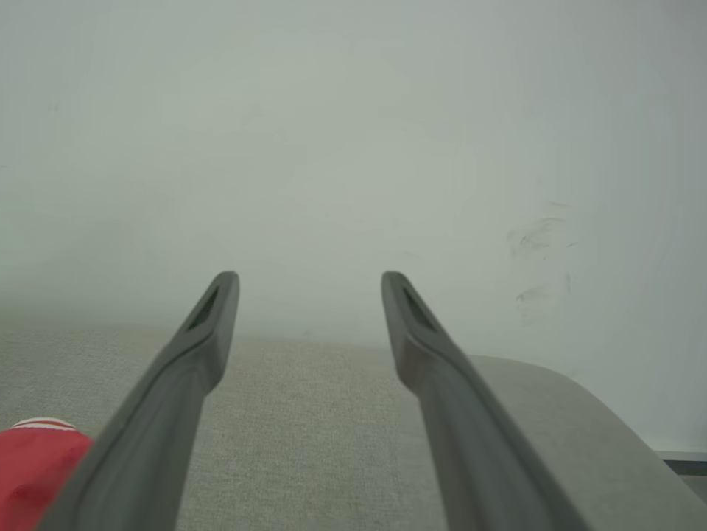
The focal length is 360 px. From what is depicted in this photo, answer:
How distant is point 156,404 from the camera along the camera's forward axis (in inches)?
2.50

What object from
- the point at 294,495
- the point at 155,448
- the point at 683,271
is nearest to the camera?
the point at 155,448

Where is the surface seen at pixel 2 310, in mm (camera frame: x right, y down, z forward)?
(-627, 82, 550)

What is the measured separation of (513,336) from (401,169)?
1.099ft

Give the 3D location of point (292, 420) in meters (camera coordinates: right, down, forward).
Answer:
(-0.050, 0.128, 0.293)

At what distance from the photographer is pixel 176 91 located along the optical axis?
1.520ft

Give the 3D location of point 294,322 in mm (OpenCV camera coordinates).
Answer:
(-98, 95, 591)

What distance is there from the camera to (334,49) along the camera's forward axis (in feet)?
1.522

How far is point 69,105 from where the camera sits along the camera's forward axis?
0.456 m

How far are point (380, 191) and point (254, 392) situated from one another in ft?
1.097

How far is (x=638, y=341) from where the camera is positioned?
0.642 m

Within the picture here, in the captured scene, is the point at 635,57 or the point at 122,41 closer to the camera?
the point at 122,41

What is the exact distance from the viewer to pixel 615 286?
23.78 inches

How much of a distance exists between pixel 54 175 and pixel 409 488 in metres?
0.621

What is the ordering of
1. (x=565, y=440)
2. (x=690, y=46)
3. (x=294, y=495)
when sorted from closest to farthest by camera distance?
(x=294, y=495) < (x=565, y=440) < (x=690, y=46)

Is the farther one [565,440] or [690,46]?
[690,46]

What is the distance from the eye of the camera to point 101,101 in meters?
0.459

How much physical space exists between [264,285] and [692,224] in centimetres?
65.4

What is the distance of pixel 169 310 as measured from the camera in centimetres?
56.8

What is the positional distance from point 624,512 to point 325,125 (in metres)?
0.492

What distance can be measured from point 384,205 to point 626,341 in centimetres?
47.1

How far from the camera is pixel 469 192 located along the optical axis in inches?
21.21

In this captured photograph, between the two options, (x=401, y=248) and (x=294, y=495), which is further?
(x=401, y=248)
